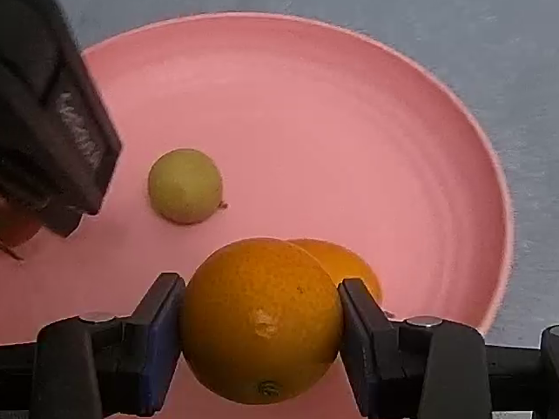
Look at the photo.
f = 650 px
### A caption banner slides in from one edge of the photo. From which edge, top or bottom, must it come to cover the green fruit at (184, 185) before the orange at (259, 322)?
Top

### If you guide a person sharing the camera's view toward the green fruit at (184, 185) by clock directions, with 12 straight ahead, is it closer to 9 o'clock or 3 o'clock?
9 o'clock

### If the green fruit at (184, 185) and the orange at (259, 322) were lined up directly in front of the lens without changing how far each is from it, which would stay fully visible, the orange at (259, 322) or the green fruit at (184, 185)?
The orange

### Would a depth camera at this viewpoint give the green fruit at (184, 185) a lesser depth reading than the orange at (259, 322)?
No

